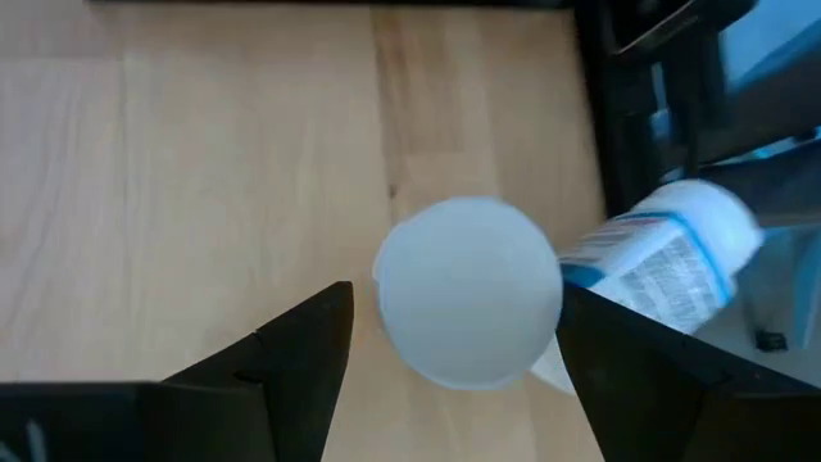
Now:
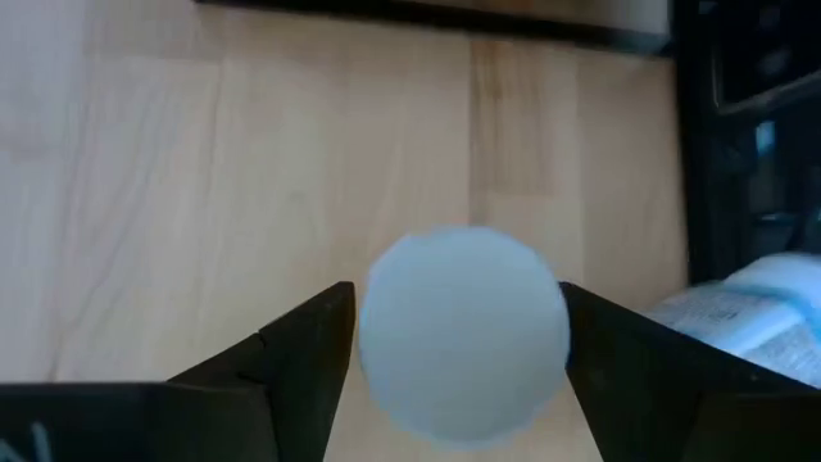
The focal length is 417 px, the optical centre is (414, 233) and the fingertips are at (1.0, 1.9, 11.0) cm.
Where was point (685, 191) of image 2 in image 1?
[594, 130]
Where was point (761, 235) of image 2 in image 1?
[665, 167]
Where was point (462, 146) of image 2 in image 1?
[373, 115]
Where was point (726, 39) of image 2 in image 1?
out of view
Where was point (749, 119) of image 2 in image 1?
[640, 58]
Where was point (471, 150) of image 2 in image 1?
[382, 118]
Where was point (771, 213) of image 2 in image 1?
[670, 146]
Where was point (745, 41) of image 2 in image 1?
out of view
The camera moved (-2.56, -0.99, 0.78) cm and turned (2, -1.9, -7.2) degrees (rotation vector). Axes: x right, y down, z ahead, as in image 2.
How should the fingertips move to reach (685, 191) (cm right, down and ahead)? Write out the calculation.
In image 1: (594, 130)
Lens distortion: small
Corrected for the turn = (594, 130) rotated by (-2, 1.9, 7.2) degrees = (620, 168)
Parallax in x = 620 - 685 = -65 px
Pixels from centre = 620 - 414 = 206 px
Depth = (focal length · move right - pixels from centre · move ahead) / parallax = (417 · (-2.56) - 206 · 0.78) / (-65) = (-1067.52 - 160.68) / (-65) = -1228.2 / (-65) = 18.9 cm
Right of the camera ≈ 12.5 cm
Down from the camera ≈ -1.9 cm
From the fingertips = (right, down, depth) - fingertips = (12.5, -1.9, 18.9) - (1.0, 1.9, 11.0) = (11.5, -3.8, 7.9) cm
Between the fingers? no
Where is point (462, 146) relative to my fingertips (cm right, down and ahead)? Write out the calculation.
In image 1: (373, 115)
Lens distortion: small
Corrected for the turn = (373, 115) rotated by (-2, 1.9, 7.2) degrees = (401, 127)
Parallax in x = 401 - 462 = -61 px
Pixels from centre = 401 - 414 = -13 px
Depth = (focal length · move right - pixels from centre · move ahead) / parallax = (417 · (-2.56) - (-13) · 0.78) / (-61) = (-1067.52 - (-10.14)) / (-61) = -1057.38 / (-61) = 17.3 cm
Right of the camera = (x - centre x) · depth / focal length = (462 - 414) · 17.3 / 417 = 2.0 cm
Down from the camera = (y - centre y) · depth / focal length = (146 - 233) · 17.3 / 417 = -3.6 cm
From the fingertips = (right, down, depth) - fingertips = (2.0, -3.6, 17.3) - (1.0, 1.9, 11.0) = (1.0, -5.5, 6.3) cm
Between the fingers? no
